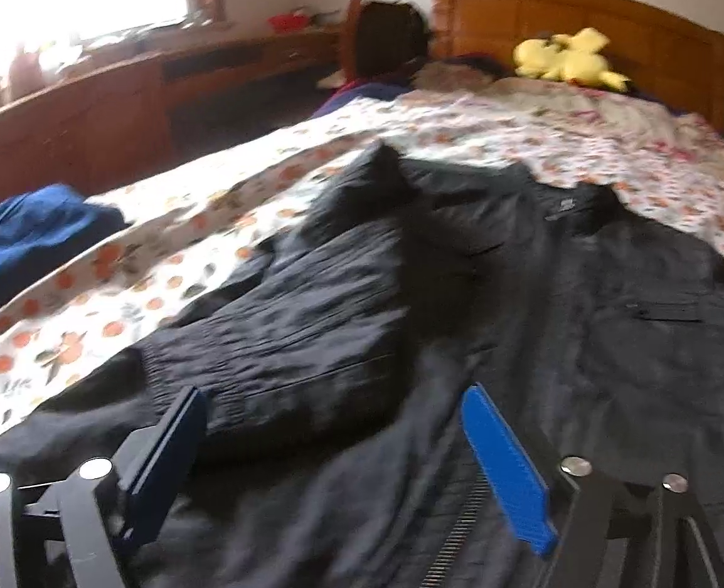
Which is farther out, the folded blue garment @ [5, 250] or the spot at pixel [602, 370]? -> the folded blue garment @ [5, 250]
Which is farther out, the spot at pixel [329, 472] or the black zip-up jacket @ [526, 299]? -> the black zip-up jacket @ [526, 299]
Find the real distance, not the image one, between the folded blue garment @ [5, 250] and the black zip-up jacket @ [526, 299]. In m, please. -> 0.555 metres
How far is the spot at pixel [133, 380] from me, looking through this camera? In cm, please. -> 22.8 centimetres
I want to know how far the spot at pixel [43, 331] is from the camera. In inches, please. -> 10.5 inches
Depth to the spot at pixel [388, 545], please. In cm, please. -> 15.0 centimetres
